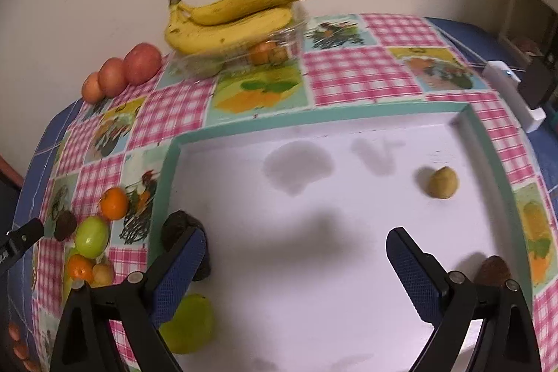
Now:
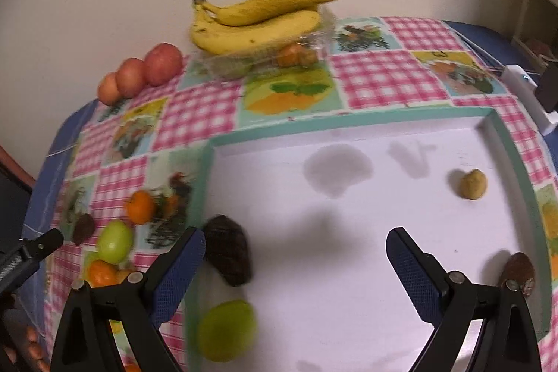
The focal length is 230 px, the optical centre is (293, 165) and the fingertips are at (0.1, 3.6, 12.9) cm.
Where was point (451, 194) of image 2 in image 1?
[418, 193]
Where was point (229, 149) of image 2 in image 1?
[195, 146]
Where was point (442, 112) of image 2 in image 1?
[414, 107]
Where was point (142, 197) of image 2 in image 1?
[116, 194]
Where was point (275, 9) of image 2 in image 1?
[248, 8]
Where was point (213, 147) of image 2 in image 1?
[179, 145]
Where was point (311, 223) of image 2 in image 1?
[268, 220]
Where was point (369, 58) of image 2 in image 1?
[342, 54]
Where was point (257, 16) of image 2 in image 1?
[230, 15]
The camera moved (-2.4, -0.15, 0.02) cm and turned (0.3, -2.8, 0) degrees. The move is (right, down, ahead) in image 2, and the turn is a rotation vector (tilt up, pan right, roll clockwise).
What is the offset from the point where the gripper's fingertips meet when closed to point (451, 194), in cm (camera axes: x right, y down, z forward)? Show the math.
Match in image 1: (418, 193)
Lens distortion: too large to triangulate
Estimated depth: about 15.9 cm
Right of the camera: about 13.3 cm
Down from the camera: about 2.5 cm
From the fingertips = (right, down, depth) - fingertips = (13.3, 2.5, 15.9) - (0.1, 3.6, 12.9) = (13.2, -1.1, 3.0) cm
Between the fingers? no
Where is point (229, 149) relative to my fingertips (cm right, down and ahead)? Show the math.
Match in image 1: (195, 146)
Lens distortion: too large to triangulate
Estimated depth: about 21.0 cm
Right of the camera: about -6.1 cm
Down from the camera: about -1.5 cm
From the fingertips = (right, down, depth) - fingertips = (-6.1, -1.5, 21.0) - (0.1, 3.6, 12.9) = (-6.2, -5.1, 8.1) cm
Between the fingers? no
